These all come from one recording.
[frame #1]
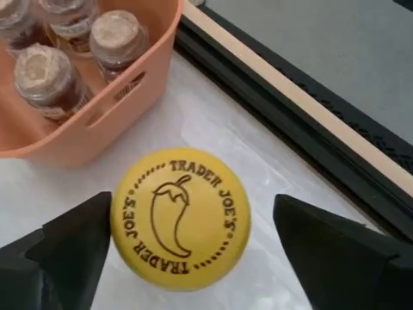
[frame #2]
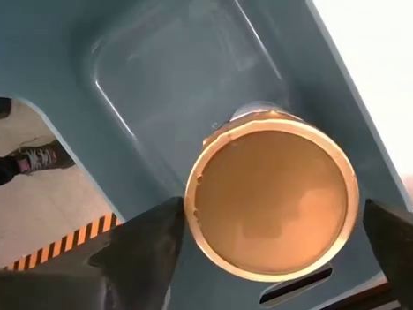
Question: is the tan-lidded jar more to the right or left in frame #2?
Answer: Right

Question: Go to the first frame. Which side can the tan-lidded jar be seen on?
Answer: Left

